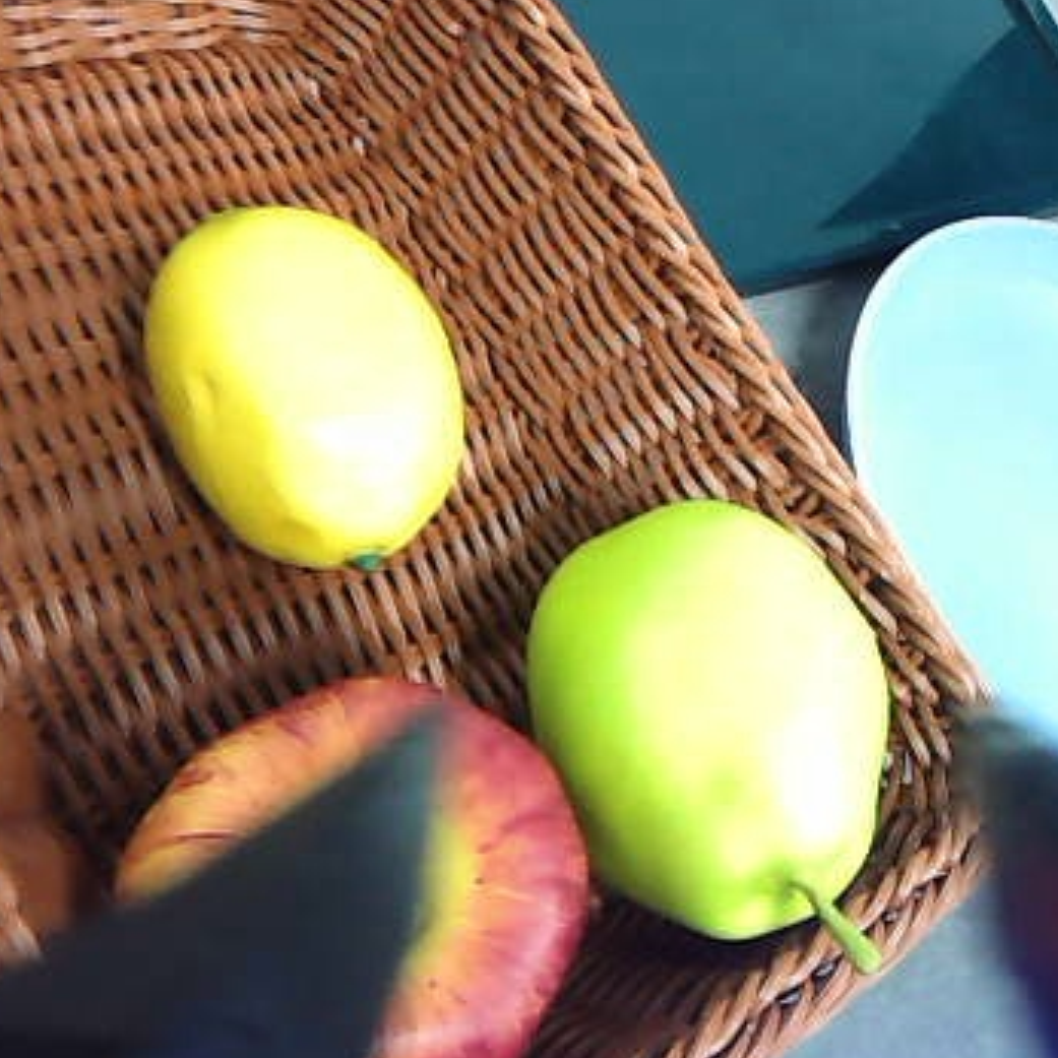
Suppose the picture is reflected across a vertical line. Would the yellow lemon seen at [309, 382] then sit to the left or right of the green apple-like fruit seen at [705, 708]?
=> right
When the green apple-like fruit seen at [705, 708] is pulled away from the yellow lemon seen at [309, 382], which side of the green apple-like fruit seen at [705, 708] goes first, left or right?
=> right
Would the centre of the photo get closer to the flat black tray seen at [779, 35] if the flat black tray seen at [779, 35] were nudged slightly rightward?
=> no
